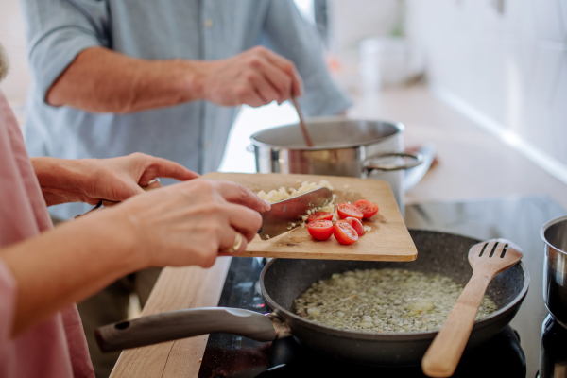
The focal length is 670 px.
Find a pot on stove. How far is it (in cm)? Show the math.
Location: (341, 151)
Edge pixels: (252, 144), (432, 159)
Size in the image = √((432 − 252)² + (159 − 144)²) = 181 px
Actual size ≈ 26.1 cm
Distance from the camera = focal length × actual size / size in the image = 670 × 26.1 / 181 = 96.6 cm
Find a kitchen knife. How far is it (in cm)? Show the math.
Location: (291, 212)
Edge pixels: (258, 232), (329, 190)
Size in the image = √((329 − 258)² + (232 − 190)²) = 82 px
Actual size ≈ 10.0 cm
Distance from the camera = focal length × actual size / size in the image = 670 × 10.0 / 82 = 81.7 cm
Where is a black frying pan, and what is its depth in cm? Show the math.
Location: (323, 336)
Edge pixels: (96, 336), (527, 283)
Size in the image = √((527 − 96)² + (336 − 283)²) = 434 px
Actual size ≈ 47.0 cm
Distance from the camera = focal length × actual size / size in the image = 670 × 47.0 / 434 = 72.6 cm
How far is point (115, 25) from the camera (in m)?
1.18
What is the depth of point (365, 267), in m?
0.93
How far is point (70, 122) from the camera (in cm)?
122.5
